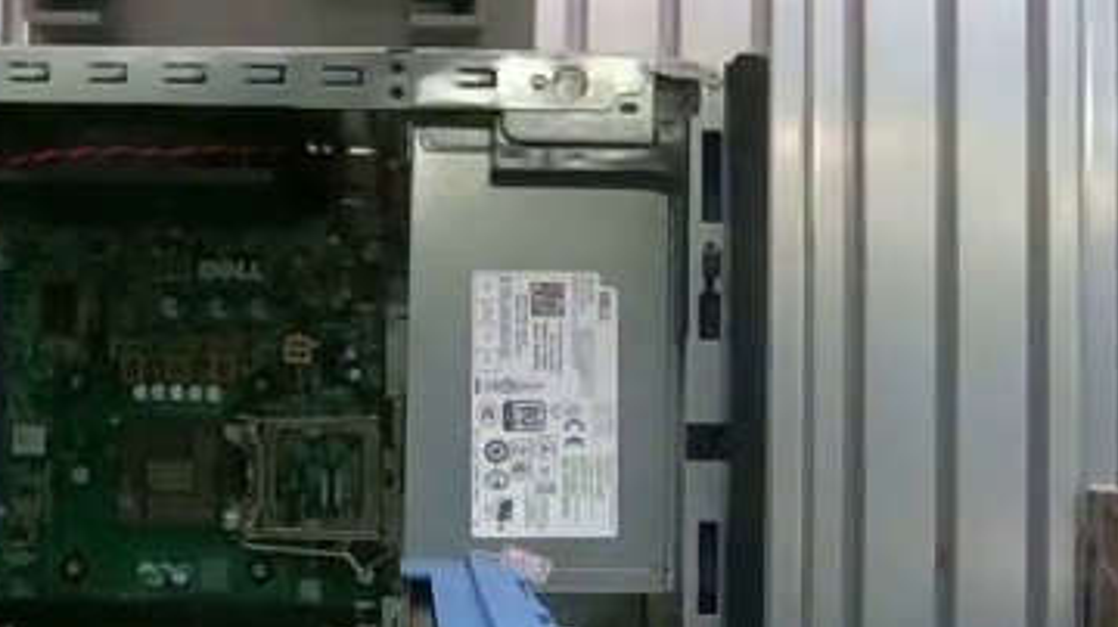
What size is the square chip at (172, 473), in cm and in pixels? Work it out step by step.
Real size ≈ 4.0 cm
Edge pixels: (172, 426), (172, 526)
Size in pixels = 526 - 426 = 100 px
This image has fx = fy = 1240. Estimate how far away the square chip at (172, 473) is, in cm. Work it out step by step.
Depth = focal length * real size / size in pixels = 1240 * 4.0 / 100 = 49.6 cm
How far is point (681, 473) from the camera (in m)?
0.356
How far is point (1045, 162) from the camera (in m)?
0.527
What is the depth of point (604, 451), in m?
0.359
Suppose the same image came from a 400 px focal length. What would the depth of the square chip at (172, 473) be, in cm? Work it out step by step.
Depth = focal length * real size / size in pixels = 400 * 4.0 / 100 = 16.0 cm
